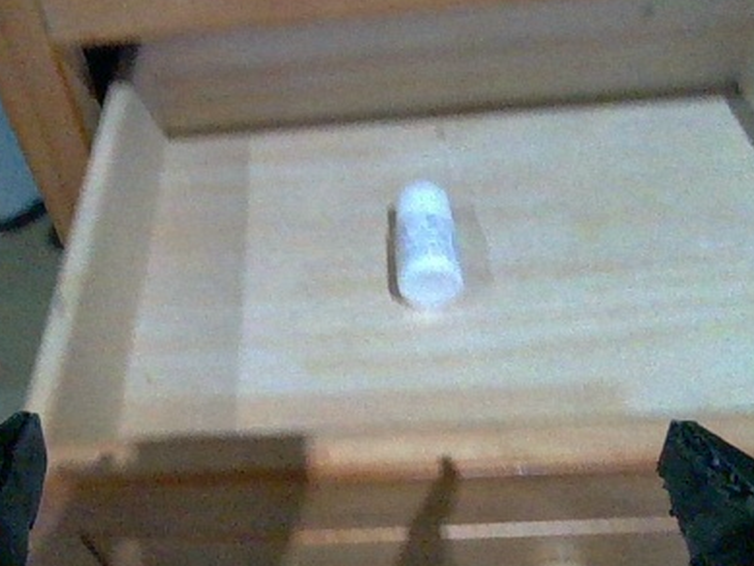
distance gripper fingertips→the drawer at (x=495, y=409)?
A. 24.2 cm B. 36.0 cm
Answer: A. 24.2 cm
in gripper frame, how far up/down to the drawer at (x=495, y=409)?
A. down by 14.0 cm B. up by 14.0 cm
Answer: A. down by 14.0 cm
